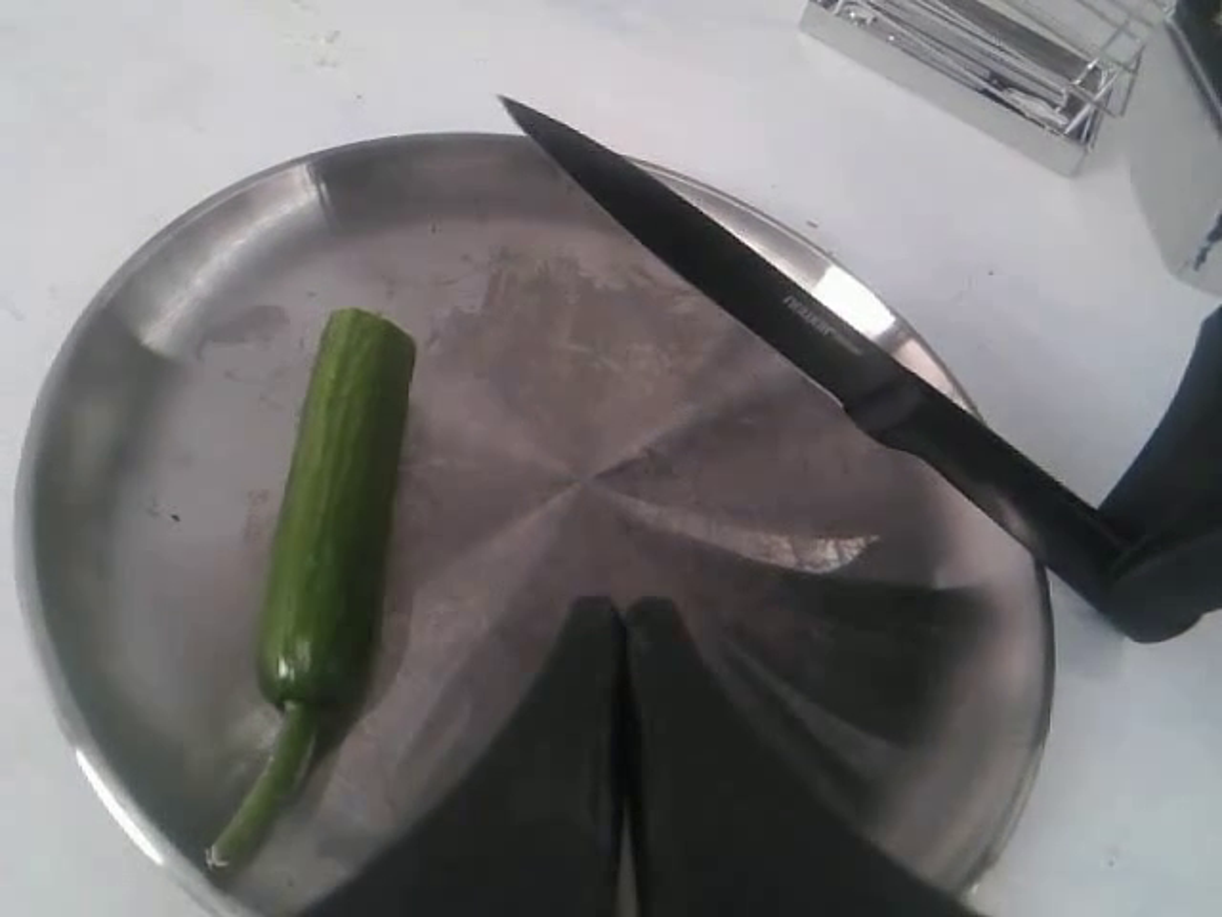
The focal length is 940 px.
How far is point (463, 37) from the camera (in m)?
0.38
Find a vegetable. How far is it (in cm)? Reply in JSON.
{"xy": [335, 505], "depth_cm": 20.9}
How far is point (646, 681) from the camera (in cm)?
9.3
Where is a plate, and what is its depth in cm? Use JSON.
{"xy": [115, 383], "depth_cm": 22.6}
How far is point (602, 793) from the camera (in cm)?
7.5
